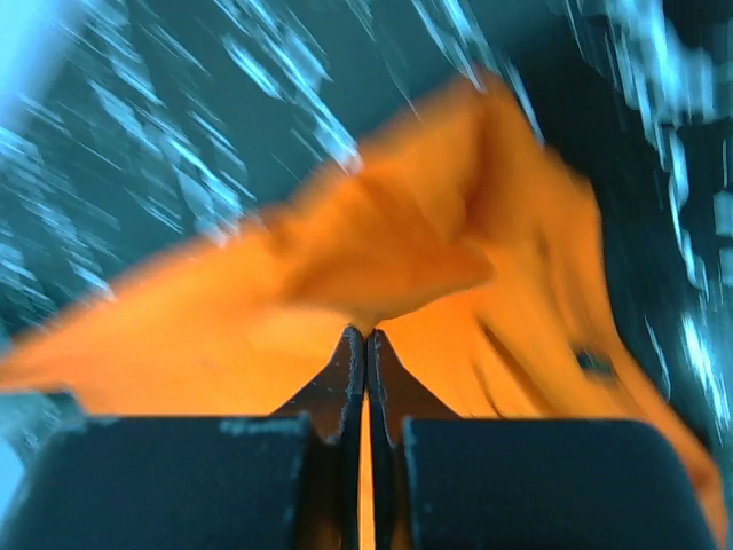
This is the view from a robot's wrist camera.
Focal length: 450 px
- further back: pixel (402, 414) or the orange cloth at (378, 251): orange cloth at (378, 251)
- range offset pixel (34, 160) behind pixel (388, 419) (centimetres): 36.8
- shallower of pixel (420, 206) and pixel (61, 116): pixel (420, 206)
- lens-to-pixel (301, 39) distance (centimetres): 25.7
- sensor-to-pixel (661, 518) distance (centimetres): 2.9
